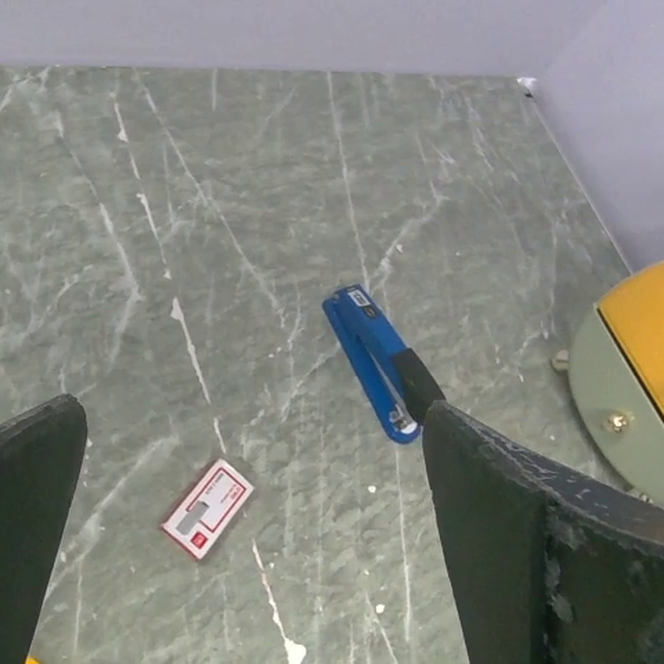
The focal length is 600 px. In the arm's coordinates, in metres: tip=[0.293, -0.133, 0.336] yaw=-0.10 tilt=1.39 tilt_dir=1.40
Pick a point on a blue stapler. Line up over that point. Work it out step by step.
Blue stapler: pixel (400, 388)
Where the gripper would land: (107, 564)
Error right in the image ≈ 0.223 m
Error up in the image ≈ 0.151 m
Image right, in the arm's axes = (cos(yaw), sin(yaw)) = (cos(-0.10), sin(-0.10)) = (0.995, -0.100)
Image up, in the arm's axes = (-sin(yaw), cos(yaw)) = (0.100, 0.995)
Move = error right * image right + error up * image up = 0.223 * (0.995, -0.100) + 0.151 * (0.100, 0.995) = (0.237, 0.128) m
New position = tip + move = (0.293, -0.133) + (0.237, 0.128) = (0.530, -0.005) m
Length of the move = sqrt(0.237^2 + 0.128^2) = 0.269 m
Already lined up (within 0.02 m)? 0.269 >= 0.02, so no
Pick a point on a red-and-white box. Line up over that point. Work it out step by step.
Red-and-white box: pixel (197, 522)
Where the gripper would land: (107, 564)
Error right in the image ≈ 0.059 m
Error up in the image ≈ 0.032 m
Image right, in the arm's axes = (cos(yaw), sin(yaw)) = (cos(-0.10), sin(-0.10)) = (0.995, -0.100)
Image up, in the arm's axes = (-sin(yaw), cos(yaw)) = (0.100, 0.995)
Move = error right * image right + error up * image up = 0.059 * (0.995, -0.100) + 0.032 * (0.100, 0.995) = (0.062, 0.026) m
New position = tip + move = (0.293, -0.133) + (0.062, 0.026) = (0.355, -0.107) m
Length of the move = sqrt(0.062^2 + 0.026^2) = 0.067 m
Already lined up (within 0.02 m)? 0.067 >= 0.02, so no
